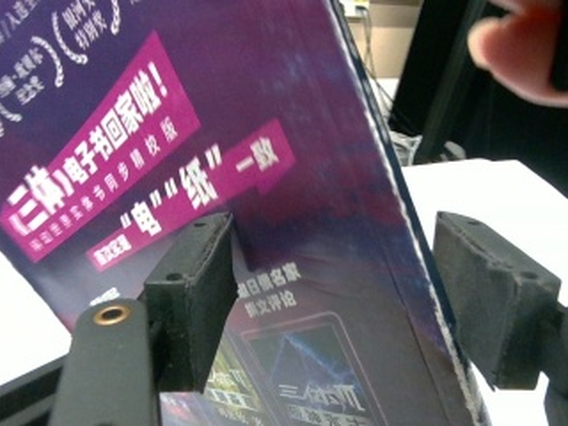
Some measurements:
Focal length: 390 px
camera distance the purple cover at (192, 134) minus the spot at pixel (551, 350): 0.041m
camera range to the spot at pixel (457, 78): 1.391m
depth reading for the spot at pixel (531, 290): 0.067m
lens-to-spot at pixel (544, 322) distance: 0.068m
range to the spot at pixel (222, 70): 0.096m
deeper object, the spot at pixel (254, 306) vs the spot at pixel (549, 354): The spot at pixel (254, 306)
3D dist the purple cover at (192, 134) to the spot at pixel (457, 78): 1.521m
